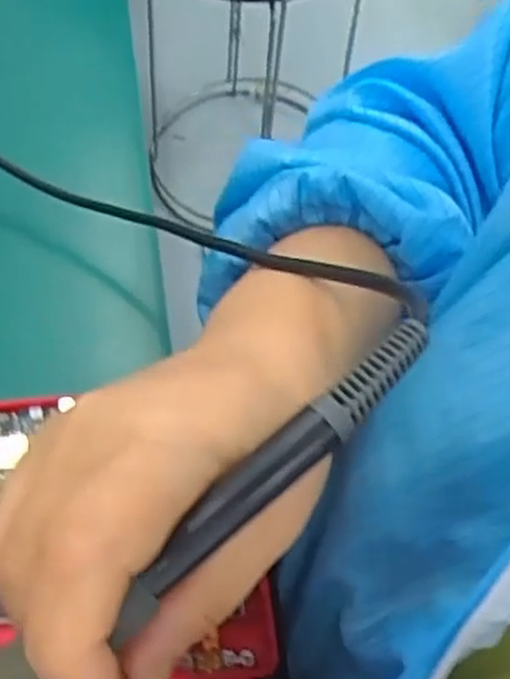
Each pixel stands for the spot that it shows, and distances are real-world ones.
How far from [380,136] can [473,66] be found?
4.1cm

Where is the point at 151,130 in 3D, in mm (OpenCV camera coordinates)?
(-200, -378, 1421)

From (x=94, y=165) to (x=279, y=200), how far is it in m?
0.54

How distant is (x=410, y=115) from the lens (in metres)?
0.32

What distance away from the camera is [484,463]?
21.9cm

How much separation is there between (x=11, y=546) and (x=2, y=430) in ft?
0.50

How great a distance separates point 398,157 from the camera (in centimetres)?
30.3

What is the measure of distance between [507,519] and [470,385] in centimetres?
4.1

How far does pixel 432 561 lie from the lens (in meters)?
0.24

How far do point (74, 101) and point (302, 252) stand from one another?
0.50m

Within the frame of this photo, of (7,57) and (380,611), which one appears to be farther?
(7,57)

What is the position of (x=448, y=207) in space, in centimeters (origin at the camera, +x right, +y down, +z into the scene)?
(6.4, -4.2, 26.8)

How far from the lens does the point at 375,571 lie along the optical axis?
256 mm

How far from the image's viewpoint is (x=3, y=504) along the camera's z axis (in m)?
0.18

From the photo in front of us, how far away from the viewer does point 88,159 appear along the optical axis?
764mm

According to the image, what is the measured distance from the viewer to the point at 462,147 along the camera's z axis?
12.21 inches

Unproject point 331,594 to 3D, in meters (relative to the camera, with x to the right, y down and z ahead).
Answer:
(0.030, 0.100, 0.274)

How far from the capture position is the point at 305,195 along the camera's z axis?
0.28 meters

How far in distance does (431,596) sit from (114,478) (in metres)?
0.13
